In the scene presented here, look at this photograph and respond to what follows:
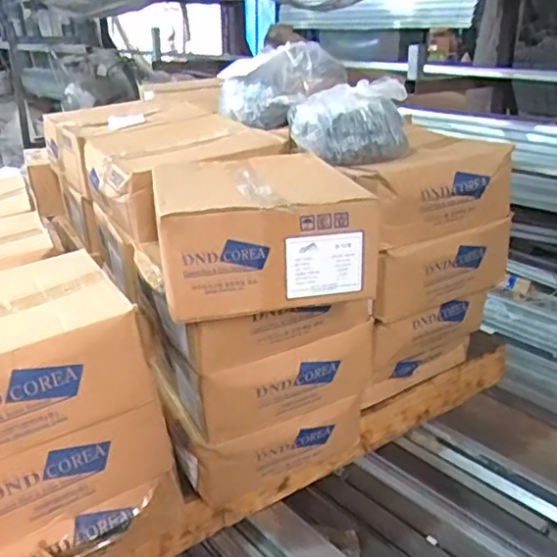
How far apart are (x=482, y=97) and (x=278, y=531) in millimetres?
2037

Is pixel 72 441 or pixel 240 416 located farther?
pixel 240 416

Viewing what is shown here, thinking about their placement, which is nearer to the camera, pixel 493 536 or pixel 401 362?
pixel 493 536

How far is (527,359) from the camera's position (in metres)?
1.637

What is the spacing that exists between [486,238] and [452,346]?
0.980 feet

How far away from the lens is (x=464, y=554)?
38.83 inches

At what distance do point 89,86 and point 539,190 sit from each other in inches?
66.88

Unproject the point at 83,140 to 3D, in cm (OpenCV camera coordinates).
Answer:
(-38.3, -27.1, 116.4)

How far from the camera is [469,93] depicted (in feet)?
8.145

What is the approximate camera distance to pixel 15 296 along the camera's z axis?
81.7 centimetres

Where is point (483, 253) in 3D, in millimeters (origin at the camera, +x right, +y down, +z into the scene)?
(366, -45, 1056)

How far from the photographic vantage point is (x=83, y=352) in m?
0.698

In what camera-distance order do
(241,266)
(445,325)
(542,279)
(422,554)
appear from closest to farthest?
(241,266)
(422,554)
(445,325)
(542,279)

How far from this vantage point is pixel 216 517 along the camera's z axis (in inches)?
39.70

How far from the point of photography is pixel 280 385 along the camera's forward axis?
90.6 centimetres

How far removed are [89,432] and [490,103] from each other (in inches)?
88.28

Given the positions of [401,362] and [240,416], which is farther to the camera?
[401,362]

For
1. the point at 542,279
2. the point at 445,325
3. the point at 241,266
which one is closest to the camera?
the point at 241,266

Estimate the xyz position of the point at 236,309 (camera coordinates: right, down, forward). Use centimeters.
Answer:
(-5.3, 3.9, 75.2)

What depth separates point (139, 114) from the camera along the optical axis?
1.302 m

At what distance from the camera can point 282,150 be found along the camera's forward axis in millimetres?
1103

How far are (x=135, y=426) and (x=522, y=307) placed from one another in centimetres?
147.9

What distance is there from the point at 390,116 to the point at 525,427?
819mm
